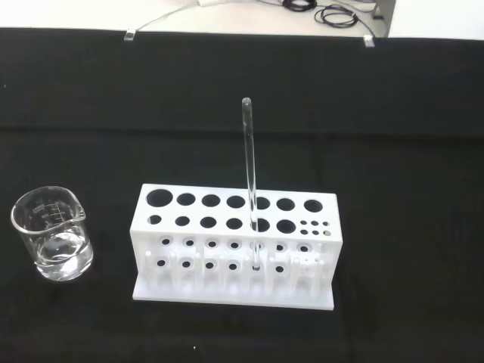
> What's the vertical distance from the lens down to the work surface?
47.7 centimetres.
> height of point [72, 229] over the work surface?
6.2 centimetres.
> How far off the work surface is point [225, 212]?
8.9 centimetres.
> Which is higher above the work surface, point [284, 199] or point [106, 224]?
Point [284, 199].
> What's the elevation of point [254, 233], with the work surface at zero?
8.9 centimetres.
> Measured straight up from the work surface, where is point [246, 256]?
5.5 centimetres.
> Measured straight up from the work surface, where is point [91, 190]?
0.0 centimetres.
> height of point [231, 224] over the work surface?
7.9 centimetres.
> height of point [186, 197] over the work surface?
7.9 centimetres.
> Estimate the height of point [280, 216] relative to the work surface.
8.9 centimetres.
